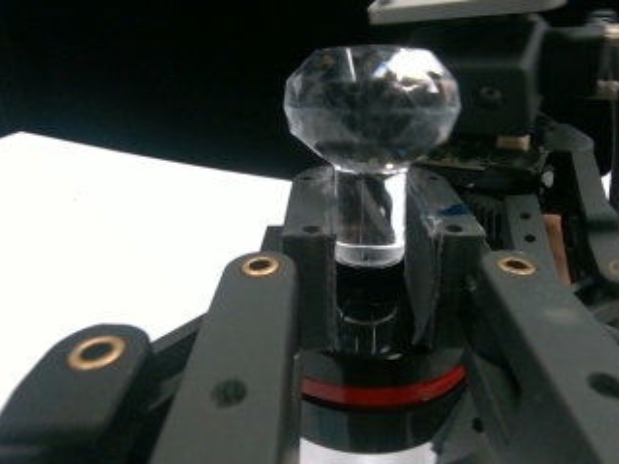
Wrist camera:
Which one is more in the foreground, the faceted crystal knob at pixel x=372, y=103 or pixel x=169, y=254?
The faceted crystal knob at pixel x=372, y=103 is closer to the camera.

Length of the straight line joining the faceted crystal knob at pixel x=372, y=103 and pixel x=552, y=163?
Looks like 9.0 centimeters.

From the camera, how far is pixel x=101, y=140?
It's roughly 121.3 centimeters from the lens.

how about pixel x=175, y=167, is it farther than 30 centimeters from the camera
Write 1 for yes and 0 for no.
1

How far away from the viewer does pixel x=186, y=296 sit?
28.8 centimeters or so.

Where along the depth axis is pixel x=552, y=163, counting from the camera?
Close to 13.5 centimeters.

